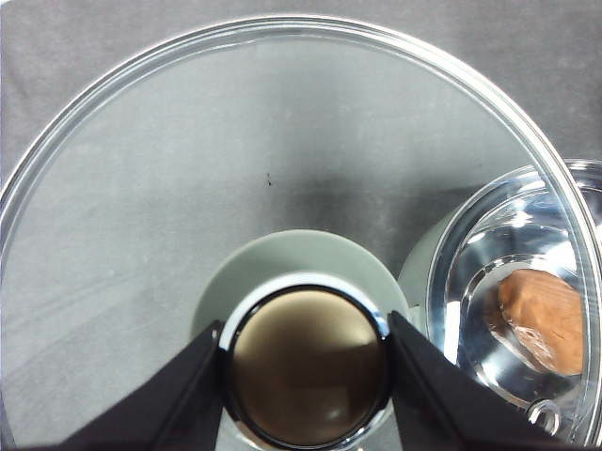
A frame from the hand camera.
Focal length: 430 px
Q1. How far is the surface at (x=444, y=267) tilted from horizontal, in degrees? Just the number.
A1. 41

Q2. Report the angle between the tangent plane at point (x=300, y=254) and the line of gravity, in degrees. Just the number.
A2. 54

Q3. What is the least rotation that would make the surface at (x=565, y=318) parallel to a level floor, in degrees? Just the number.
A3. 6

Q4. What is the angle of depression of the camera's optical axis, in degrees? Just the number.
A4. 72

